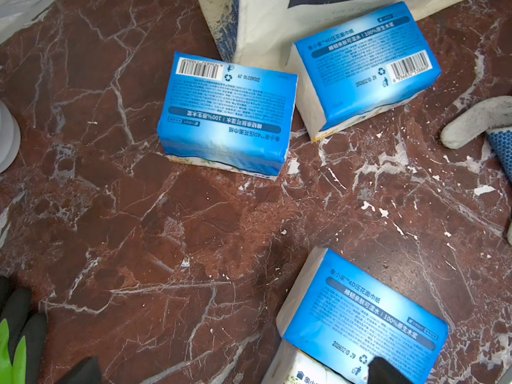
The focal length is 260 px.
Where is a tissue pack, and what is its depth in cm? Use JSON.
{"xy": [224, 126], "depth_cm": 26.0}
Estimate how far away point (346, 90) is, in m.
0.269
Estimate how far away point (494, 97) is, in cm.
35.1
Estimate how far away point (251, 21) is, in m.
0.256
